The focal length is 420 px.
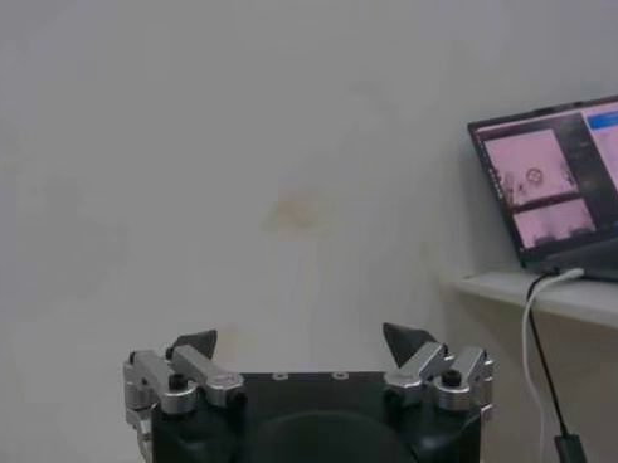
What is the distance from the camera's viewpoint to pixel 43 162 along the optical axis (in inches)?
22.58

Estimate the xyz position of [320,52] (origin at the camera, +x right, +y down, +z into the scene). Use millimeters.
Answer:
(17, -287, 671)

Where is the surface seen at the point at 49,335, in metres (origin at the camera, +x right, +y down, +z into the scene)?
(-0.388, 0.155, 0.588)

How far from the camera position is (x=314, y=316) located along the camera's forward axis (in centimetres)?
66.9

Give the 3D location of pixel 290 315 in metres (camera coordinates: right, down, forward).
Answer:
(-0.031, 0.134, 0.660)

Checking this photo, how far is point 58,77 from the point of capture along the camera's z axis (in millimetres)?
577

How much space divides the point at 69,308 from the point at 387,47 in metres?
0.65

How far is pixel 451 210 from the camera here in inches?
28.62

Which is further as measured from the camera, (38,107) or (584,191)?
(584,191)

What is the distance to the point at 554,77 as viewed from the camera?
0.78 meters

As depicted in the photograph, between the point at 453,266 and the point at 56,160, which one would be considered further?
the point at 453,266

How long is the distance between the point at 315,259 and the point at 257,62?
1.060 ft

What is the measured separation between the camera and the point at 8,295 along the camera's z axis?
1.875 feet

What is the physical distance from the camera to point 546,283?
1.717ft

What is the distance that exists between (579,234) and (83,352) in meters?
0.78

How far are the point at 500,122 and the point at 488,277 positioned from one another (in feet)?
0.86

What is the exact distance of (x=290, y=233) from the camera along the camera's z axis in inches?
25.99

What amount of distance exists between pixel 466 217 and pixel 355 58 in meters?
0.33

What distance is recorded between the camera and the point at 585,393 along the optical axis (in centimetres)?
69.1

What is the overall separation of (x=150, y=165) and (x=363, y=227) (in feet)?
1.14

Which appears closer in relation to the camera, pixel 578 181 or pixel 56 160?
pixel 56 160
